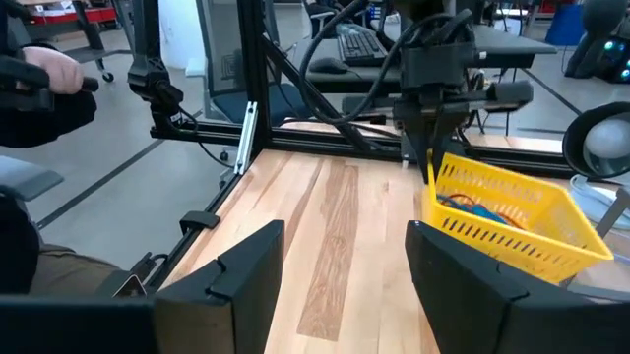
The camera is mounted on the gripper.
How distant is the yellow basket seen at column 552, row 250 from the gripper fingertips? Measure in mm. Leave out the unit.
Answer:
282
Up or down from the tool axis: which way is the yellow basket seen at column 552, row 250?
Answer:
down
